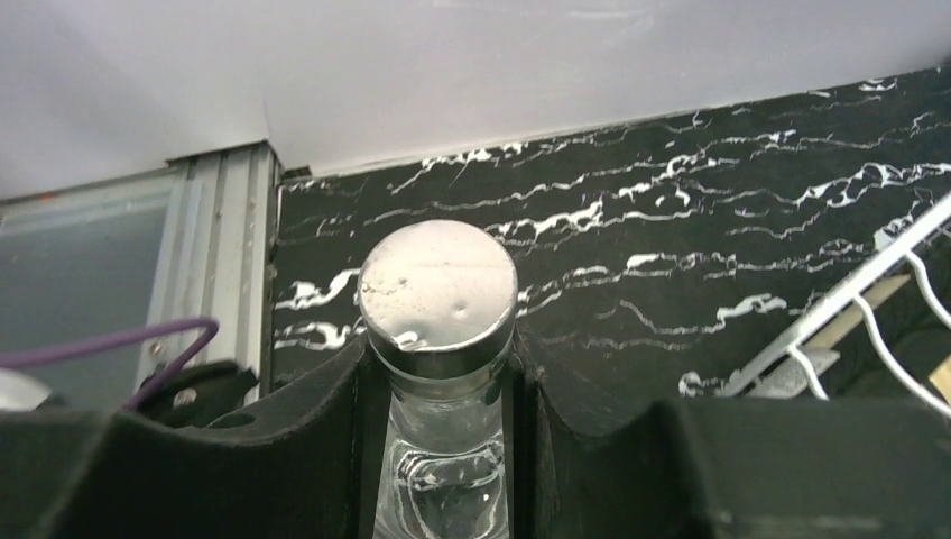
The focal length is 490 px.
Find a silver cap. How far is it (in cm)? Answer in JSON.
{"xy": [437, 285], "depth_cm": 9.8}
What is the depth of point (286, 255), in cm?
39.9
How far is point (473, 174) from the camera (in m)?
0.434
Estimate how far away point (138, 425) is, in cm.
3.7
